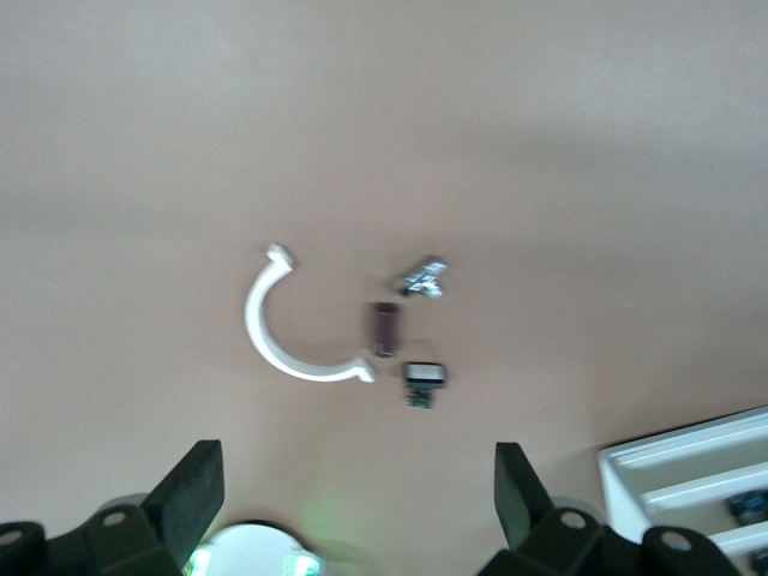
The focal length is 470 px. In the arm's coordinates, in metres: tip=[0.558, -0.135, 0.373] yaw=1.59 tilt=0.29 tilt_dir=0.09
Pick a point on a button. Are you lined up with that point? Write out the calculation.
Button: pixel (423, 381)
Spot straight below the gripper: (370, 223)
Error right in the picture ≈ 0.058 m
Error up in the picture ≈ -0.192 m
Picture right, in the arm's axes = (cos(yaw), sin(yaw)) = (cos(1.59), sin(1.59)) = (-0.019, 1.000)
Picture up, in the arm's axes = (-sin(yaw), cos(yaw)) = (-1.000, -0.019)
Move = error right × picture right + error up × picture up = 0.058 × (-0.019, 1.000) + (-0.192) × (-1.000, -0.019) = (0.191, 0.062) m
Target = tip + move = (0.558, -0.135) + (0.191, 0.062) = (0.749, -0.073) m
Length of the move = √(0.191² + 0.062²) = 0.201 m
Lined up (within 0.02 m)? 0.201 ≥ 0.02, so no
